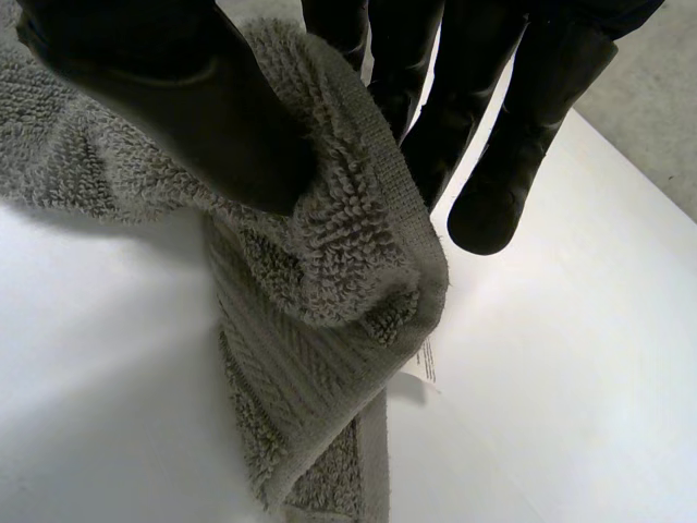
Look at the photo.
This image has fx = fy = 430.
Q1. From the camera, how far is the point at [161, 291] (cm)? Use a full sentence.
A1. The distance from the camera to the point at [161, 291] is 14.9 centimeters.

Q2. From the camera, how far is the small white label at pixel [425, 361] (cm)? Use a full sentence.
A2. The distance from the camera to the small white label at pixel [425, 361] is 19.3 centimeters.

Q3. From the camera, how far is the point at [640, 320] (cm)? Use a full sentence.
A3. The distance from the camera to the point at [640, 320] is 30.2 centimeters.

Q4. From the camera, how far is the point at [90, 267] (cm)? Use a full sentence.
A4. The distance from the camera to the point at [90, 267] is 14.4 centimeters.

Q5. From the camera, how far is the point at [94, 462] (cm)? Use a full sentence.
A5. The distance from the camera to the point at [94, 462] is 12.0 centimeters.

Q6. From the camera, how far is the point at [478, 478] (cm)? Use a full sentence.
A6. The distance from the camera to the point at [478, 478] is 17.5 centimeters.

